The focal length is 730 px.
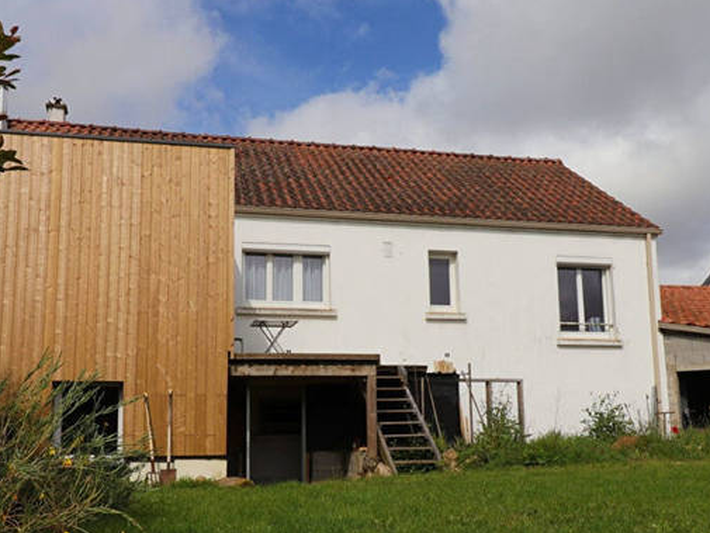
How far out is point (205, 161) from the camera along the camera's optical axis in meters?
11.9

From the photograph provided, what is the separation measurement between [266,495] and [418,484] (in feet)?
6.57

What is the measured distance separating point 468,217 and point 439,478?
697 cm

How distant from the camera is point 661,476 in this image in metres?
9.43

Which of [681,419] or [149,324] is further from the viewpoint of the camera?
[681,419]

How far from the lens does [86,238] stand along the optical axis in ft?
36.6

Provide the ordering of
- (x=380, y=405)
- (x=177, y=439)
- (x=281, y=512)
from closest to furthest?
(x=281, y=512)
(x=177, y=439)
(x=380, y=405)

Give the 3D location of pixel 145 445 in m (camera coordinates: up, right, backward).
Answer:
(-1.39, -1.63, -5.43)

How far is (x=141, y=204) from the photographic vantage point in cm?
1146

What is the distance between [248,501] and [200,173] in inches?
238

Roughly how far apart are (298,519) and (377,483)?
3982 mm

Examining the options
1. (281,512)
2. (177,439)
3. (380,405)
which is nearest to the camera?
(281,512)

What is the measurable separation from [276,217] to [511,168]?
7162 mm

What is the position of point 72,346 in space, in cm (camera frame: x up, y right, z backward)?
(-125, -441, -1085)

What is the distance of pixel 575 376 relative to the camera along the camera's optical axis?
15299 millimetres

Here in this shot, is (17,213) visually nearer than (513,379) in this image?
Yes

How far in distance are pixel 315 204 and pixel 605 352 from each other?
666 centimetres

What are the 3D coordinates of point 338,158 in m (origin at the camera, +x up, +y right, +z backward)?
(2.49, -0.47, -17.58)

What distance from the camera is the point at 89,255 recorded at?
11.1 m

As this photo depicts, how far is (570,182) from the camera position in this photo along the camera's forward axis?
18562 millimetres

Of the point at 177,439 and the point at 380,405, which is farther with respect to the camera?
the point at 380,405

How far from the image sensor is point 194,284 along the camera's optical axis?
11484 mm

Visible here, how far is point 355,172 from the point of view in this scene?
16.9 meters
